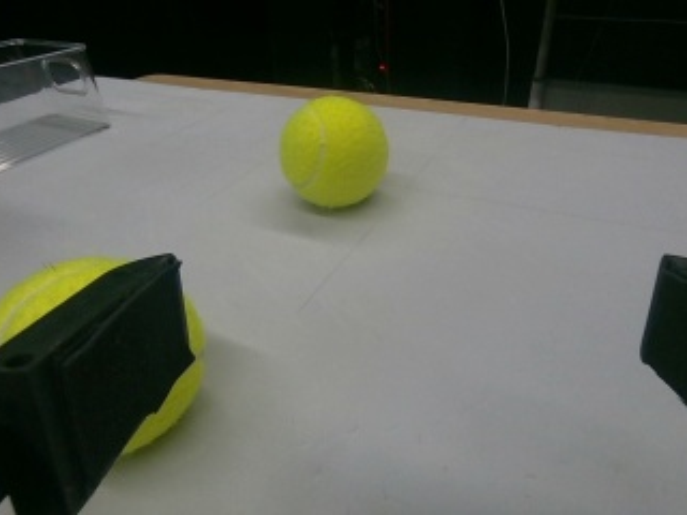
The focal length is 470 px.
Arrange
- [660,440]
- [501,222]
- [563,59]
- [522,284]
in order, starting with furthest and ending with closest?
[563,59] > [501,222] > [522,284] > [660,440]

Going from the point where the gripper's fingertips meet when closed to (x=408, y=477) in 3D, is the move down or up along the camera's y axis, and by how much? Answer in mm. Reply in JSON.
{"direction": "down", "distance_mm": 65}

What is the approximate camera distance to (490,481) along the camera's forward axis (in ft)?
0.479

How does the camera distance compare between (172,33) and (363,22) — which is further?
(363,22)

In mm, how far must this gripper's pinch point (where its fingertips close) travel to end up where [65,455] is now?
74

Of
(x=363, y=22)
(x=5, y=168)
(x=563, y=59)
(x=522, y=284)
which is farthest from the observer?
(x=363, y=22)

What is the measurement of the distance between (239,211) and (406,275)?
0.414 feet

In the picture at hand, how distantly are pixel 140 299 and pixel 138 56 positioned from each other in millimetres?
1358

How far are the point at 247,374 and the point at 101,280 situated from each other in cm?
12.0

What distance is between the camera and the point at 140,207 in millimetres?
318

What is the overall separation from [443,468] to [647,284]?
143 millimetres

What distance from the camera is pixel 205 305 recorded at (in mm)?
230

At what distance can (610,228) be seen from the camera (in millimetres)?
256

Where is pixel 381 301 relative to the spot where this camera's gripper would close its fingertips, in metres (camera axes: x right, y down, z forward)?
(0.002, 0.014, 0.110)

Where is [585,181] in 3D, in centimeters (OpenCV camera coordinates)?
(16.3, -5.1, 30.3)

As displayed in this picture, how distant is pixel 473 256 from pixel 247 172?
7.31 inches

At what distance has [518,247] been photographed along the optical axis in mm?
248

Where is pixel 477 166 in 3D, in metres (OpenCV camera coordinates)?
(0.097, -0.066, 0.332)

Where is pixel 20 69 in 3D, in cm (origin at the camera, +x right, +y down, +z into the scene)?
(-25.0, -14.6, 37.8)

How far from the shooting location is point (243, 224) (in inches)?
11.44

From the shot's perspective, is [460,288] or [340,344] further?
[460,288]

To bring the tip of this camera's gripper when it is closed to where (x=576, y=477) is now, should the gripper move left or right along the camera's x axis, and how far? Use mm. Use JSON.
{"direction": "right", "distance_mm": 58}

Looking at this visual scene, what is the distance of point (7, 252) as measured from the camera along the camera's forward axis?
0.285 m

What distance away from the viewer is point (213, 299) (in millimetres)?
234

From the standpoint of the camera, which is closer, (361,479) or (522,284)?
(361,479)

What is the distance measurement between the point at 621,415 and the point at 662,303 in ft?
0.341

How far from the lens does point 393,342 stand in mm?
199
